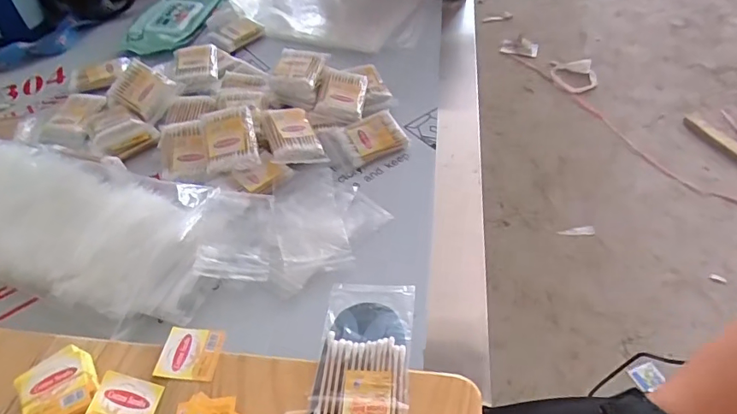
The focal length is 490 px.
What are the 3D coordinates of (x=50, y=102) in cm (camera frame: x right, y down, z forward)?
(-42.9, -14.1, 66.6)

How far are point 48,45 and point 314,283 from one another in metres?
0.605

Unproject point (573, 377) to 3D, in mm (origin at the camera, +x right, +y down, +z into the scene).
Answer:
(355, 296, 857)

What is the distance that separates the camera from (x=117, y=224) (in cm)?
45.5

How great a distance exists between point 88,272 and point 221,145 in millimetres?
184

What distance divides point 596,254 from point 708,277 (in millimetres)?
218

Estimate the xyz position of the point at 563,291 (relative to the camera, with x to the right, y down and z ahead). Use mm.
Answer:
(389, 168, 984)

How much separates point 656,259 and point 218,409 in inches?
38.44

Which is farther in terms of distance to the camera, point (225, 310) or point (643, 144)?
point (643, 144)

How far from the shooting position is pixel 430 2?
84.0 cm

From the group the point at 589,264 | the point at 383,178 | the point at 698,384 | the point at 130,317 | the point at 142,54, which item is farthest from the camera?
the point at 589,264

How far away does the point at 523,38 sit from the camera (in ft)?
5.270

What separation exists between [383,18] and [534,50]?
35.08 inches

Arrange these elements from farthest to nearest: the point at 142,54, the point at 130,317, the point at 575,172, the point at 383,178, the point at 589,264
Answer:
the point at 575,172 > the point at 589,264 > the point at 142,54 > the point at 383,178 > the point at 130,317

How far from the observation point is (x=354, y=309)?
37.8 cm

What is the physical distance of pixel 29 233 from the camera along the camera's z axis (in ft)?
1.439

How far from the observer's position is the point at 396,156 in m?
0.572

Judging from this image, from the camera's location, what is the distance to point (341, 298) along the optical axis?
0.384m

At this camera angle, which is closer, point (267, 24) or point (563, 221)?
point (267, 24)

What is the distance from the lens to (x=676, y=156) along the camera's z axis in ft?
3.970

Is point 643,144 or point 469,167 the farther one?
point 643,144

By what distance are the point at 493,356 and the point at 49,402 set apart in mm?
740

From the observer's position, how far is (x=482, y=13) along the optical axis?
5.711ft
